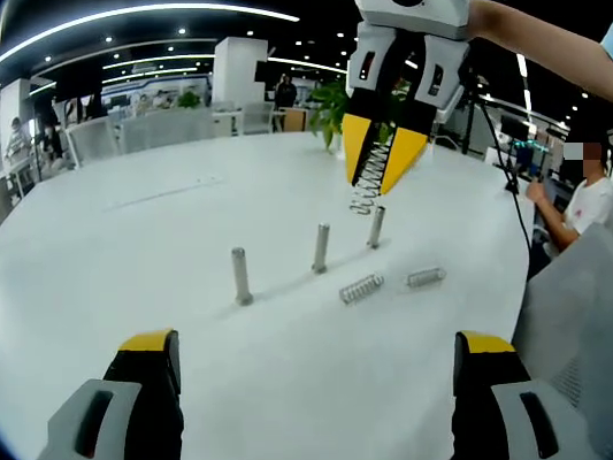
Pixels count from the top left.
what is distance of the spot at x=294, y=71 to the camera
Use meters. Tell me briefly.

From the lens, the spot at x=294, y=71 is about 5.226 meters away.

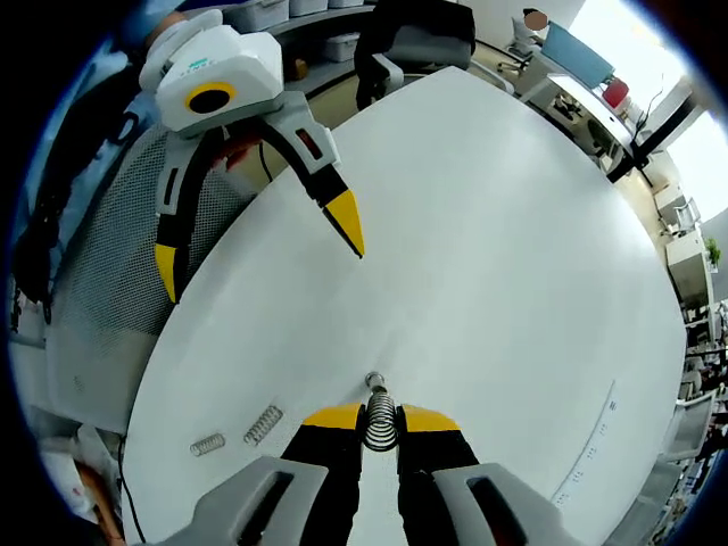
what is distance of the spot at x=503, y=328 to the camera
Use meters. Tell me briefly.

From the lens, the spot at x=503, y=328 is about 0.226 meters away.

